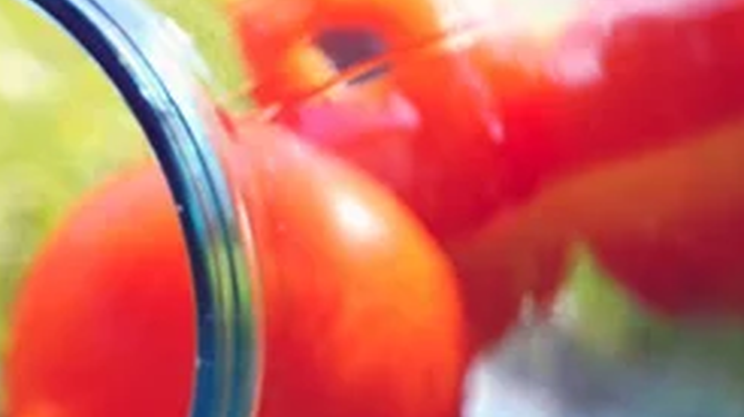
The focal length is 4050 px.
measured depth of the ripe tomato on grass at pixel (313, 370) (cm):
45
